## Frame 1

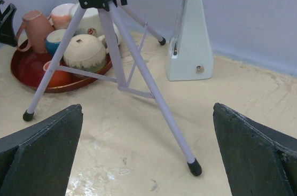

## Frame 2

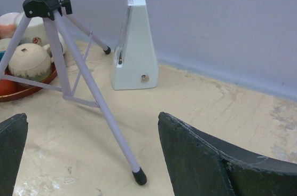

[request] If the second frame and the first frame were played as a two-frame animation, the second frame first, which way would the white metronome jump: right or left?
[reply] Right.
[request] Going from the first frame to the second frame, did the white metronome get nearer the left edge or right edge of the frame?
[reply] Left edge.
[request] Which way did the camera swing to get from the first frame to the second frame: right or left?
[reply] Right.
